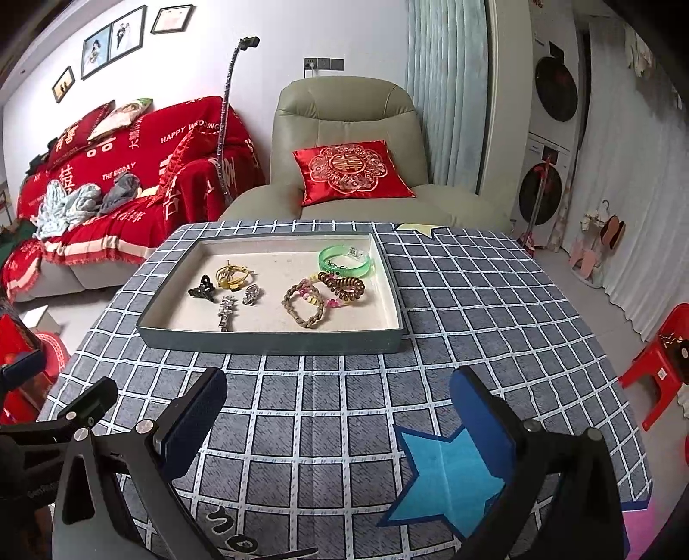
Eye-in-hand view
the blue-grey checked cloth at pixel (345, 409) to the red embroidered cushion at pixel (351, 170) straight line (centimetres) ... 92
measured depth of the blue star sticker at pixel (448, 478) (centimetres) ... 16
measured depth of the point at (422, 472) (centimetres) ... 17
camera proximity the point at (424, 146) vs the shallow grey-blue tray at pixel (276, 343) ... shallow grey-blue tray at pixel (276, 343)
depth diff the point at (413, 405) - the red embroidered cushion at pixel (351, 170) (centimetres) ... -72
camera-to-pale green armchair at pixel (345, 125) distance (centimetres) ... 111
